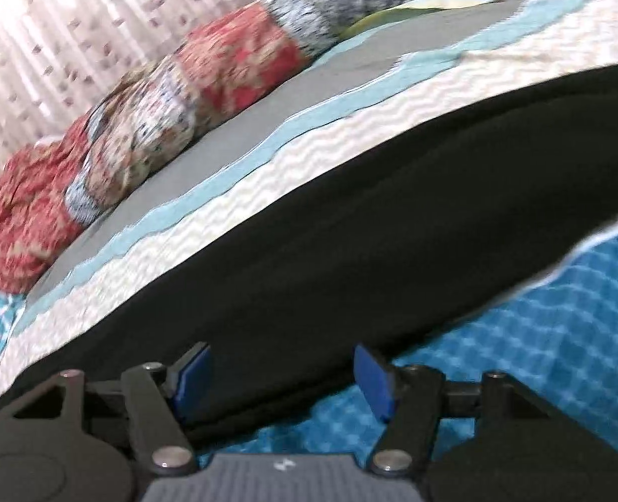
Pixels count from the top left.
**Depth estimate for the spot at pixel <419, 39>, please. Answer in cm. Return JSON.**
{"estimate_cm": 48.9}

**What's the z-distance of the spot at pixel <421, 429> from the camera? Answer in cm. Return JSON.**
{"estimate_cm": 6.6}

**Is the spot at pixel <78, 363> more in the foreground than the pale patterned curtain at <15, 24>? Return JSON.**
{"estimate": true}

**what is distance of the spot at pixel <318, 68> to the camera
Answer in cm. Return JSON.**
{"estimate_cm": 63.8}

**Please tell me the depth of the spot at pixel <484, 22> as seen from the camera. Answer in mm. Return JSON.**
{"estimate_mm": 415}

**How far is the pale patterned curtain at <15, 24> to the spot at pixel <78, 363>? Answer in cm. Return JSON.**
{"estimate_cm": 147.7}

